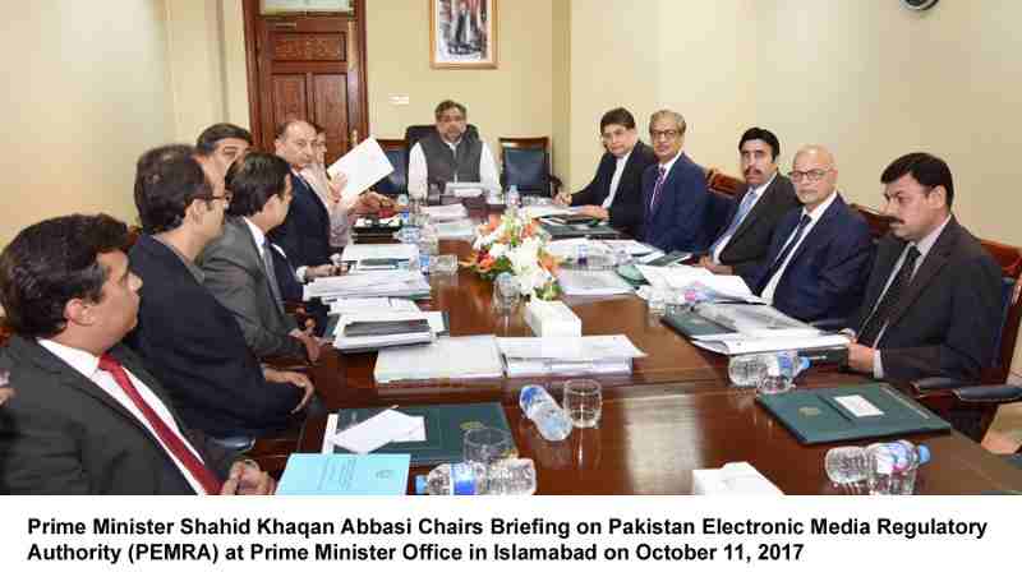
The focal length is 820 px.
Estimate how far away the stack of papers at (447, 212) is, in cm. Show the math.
Edge pixels: (423, 212), (466, 209)
True size ~ 24.4 cm
Apparent size = sqrt((466 - 423)**2 + (212 - 209)**2) = 43 px
Depth = focal length * true size / apparent size = 820 * 24.4 / 43 = 465.3 cm
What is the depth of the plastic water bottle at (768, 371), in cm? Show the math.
Edge pixels: (727, 372), (810, 365)
True size ~ 19.5 cm
Apparent size = sqrt((810 - 727)**2 + (372 - 365)**2) = 83 px
Depth = focal length * true size / apparent size = 820 * 19.5 / 83 = 192.7 cm
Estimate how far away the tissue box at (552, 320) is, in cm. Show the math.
Edge pixels: (524, 319), (580, 319)
True size ~ 15.0 cm
Apparent size = 580 - 524 = 56 px
Depth = focal length * true size / apparent size = 820 * 15.0 / 56 = 219.6 cm
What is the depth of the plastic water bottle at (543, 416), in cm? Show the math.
Edge pixels: (523, 387), (566, 439)
True size ~ 14.0 cm
Apparent size = sqrt((566 - 523)**2 + (439 - 387)**2) = 67 px
Depth = focal length * true size / apparent size = 820 * 14.0 / 67 = 171.3 cm
